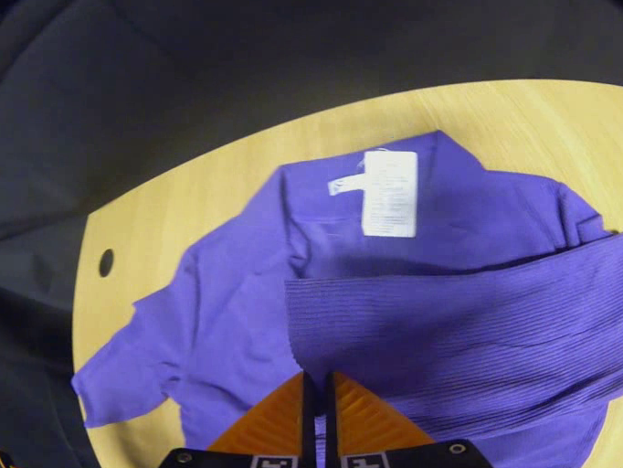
Looking at this photo, what's the depth of the white label @ (388, 193)? Report lengths in m. Tell me briefly.
Looks like 0.246 m.
Would the white label @ (388, 193) go between two walls 0.027 m apart? (Y/N)
N
